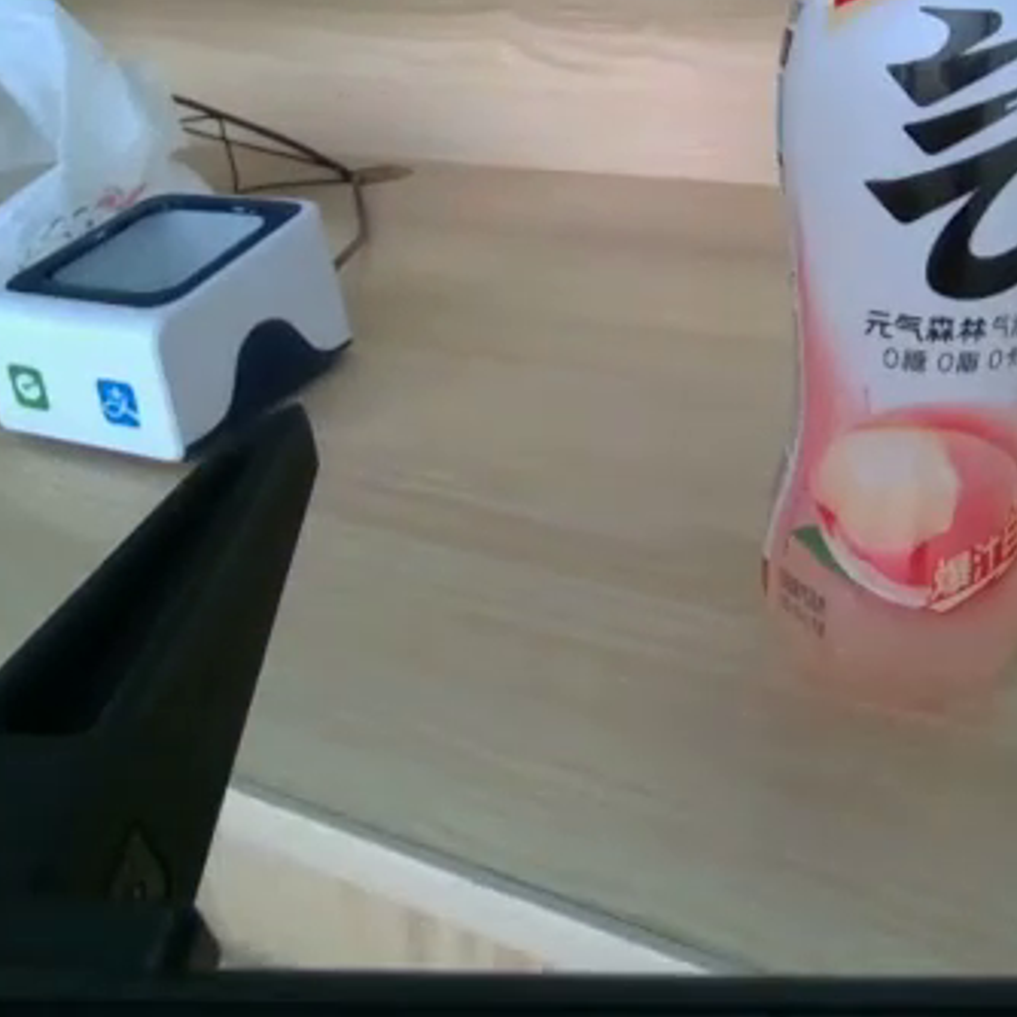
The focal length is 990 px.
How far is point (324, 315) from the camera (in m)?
0.419
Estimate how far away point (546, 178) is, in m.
0.657
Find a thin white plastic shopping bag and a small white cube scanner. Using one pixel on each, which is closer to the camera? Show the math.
Thin white plastic shopping bag: pixel (25, 126), depth ≈ 60.1 cm
Small white cube scanner: pixel (175, 321), depth ≈ 34.5 cm
Compare the depths: 34.5 < 60.1
Closer to the camera: small white cube scanner
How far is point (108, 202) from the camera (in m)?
0.486
